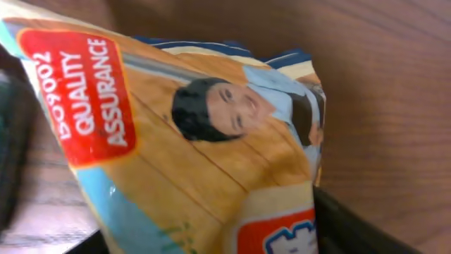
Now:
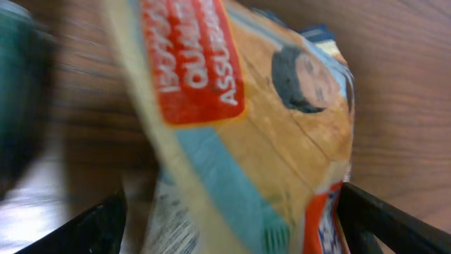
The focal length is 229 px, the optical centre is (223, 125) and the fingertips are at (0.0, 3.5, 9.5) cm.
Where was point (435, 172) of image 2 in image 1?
[436, 191]
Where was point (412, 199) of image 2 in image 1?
[410, 221]
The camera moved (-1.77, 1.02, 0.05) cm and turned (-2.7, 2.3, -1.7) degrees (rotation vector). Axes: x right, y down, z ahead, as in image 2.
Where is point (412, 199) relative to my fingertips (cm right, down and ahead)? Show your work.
Same point in image 1: (410, 221)
Lens distortion: small
Without the rotation = (410, 221) rotated by (2.7, -2.3, 1.7) degrees = (389, 211)
Disparity in x = 389 - 412 = -23 px
Pixels from centre = 389 - 223 = 166 px
Depth = (focal length · move right - pixels from centre · move ahead) / disparity = (229 · (-1.77) - 166 · 0.05) / (-23) = (-405.33 - 8.3) / (-23) = -413.63 / (-23) = 18.0 cm
Right of the camera = (x - centre x) · depth / focal length = (412 - 223) · 18.0 / 229 = 14.9 cm
Down from the camera = (y - centre y) · depth / focal length = (199 - 125) · 18.0 / 229 = 5.8 cm
Offset = (right, down, depth) - fingertips = (14.9, 5.8, 18.0) - (0.0, 3.5, 9.5) = (14.9, 2.3, 8.5) cm
Between the fingers? no
